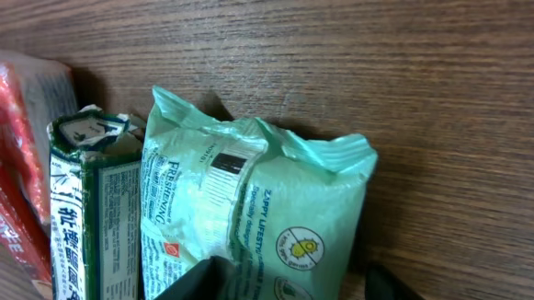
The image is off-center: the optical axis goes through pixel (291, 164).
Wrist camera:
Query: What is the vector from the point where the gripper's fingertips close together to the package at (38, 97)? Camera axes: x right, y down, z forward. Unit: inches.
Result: -4.2, -2.5, 1.2
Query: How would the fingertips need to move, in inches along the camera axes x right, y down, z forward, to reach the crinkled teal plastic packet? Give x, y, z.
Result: -0.4, -1.1, -0.5
